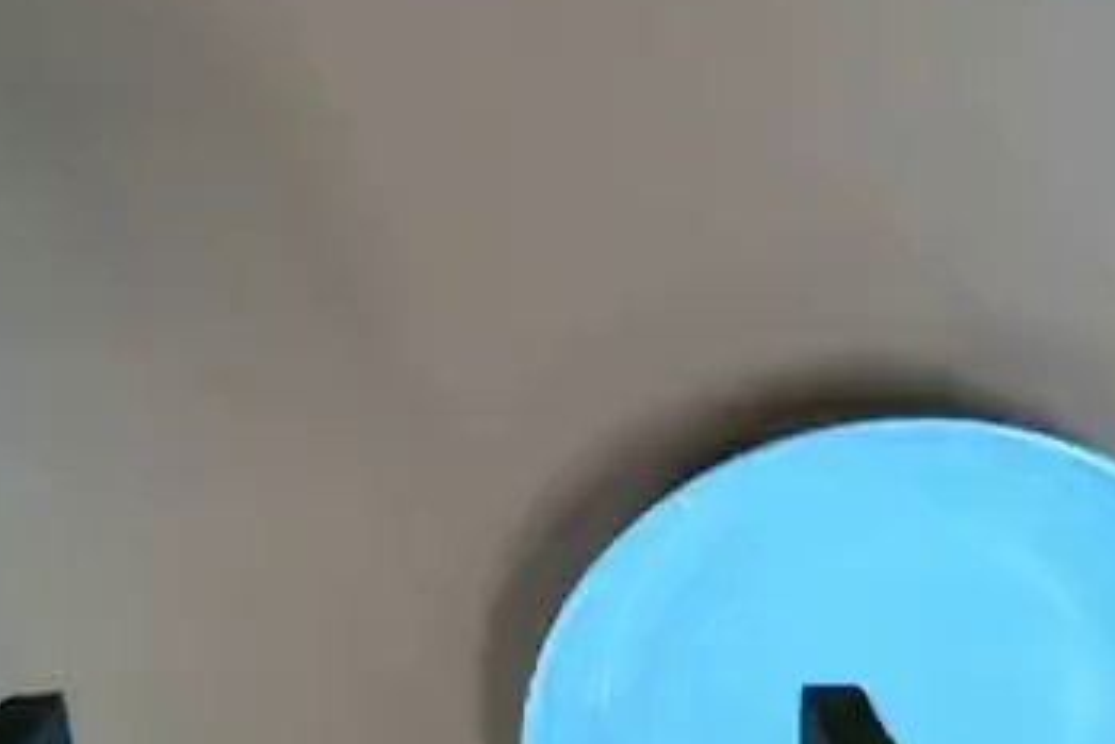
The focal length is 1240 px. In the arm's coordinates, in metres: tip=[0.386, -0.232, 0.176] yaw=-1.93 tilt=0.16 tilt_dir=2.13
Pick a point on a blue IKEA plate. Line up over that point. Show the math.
Blue IKEA plate: pixel (1081, 675)
Spot straight below the gripper: (548, 318)
Gap right in the picture ≈ 0.143 m
Gap up in the picture ≈ -0.096 m
Picture right, in the arm's axes = (cos(yaw), sin(yaw)) = (cos(-1.93), sin(-1.93)) = (-0.352, -0.936)
Picture up, in the arm's axes = (-sin(yaw), cos(yaw)) = (0.936, -0.352)
Move = gap right * picture right + gap up * picture up = 0.143 * (-0.352, -0.936) + (-0.096) * (0.936, -0.352) = (-0.140, -0.100) m
New position = tip + move = (0.386, -0.232) + (-0.140, -0.100) = (0.246, -0.332) m
Distance to move = sqrt((-0.140)^2 + (-0.100)^2) = 0.172 m
Lined up before moving (within 0.02 m)? 0.172 >= 0.02, so no
